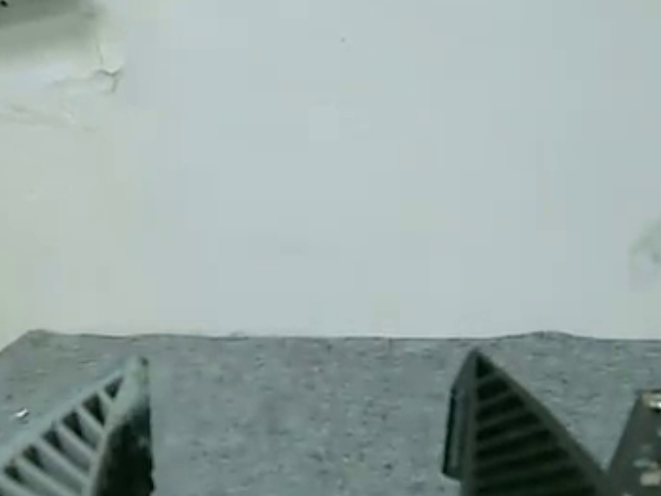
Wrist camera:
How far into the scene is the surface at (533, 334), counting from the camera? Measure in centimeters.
About 48.4 centimeters

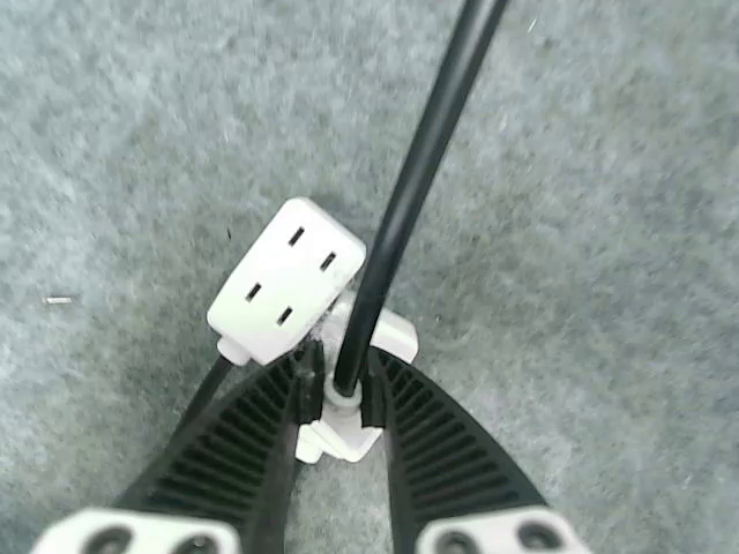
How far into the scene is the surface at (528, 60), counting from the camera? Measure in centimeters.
About 16.0 centimeters

